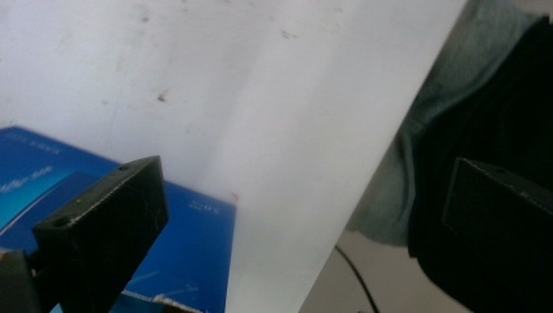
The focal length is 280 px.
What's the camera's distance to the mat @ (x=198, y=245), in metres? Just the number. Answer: 0.246
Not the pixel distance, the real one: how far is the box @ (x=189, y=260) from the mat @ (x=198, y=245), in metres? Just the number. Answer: 0.021
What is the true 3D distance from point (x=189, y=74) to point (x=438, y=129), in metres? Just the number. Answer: 0.356
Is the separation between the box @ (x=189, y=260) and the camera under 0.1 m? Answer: no
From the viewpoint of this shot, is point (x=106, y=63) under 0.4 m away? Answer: yes
